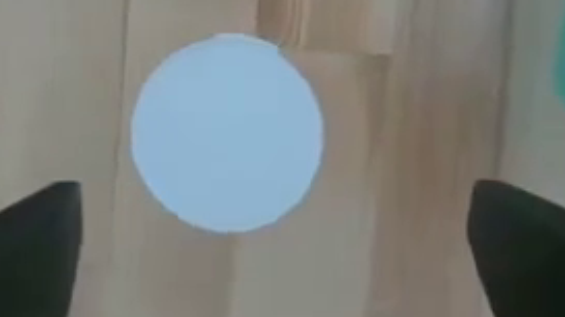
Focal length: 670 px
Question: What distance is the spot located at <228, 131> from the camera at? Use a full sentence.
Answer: The camera sees the spot located at <228, 131> at a depth of 6.3 in.

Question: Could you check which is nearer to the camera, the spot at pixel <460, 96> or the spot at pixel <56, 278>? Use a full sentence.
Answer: Looking at the spot at pixel <460, 96> and the spot at pixel <56, 278>, what sits nearer the lens is the spot at pixel <56, 278>.

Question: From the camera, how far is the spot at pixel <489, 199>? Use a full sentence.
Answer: Measured from the camera, the spot at pixel <489, 199> is 4.3 in away.

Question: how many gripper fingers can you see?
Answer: two

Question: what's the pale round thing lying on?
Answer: it's lying on a wooden surface.

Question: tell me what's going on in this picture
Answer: a plain white or pale blue disc sits on a light wooden surface made of planks. dark gripper fingers poke in from the lower left and lower right, with the disc up and between them. there's also a bit of something teal, cut off at the right edge.

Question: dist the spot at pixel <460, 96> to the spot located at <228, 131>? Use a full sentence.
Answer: Measured in 3D, the distance from the spot at pixel <460, 96> to the spot located at <228, 131> is 3.7 in.

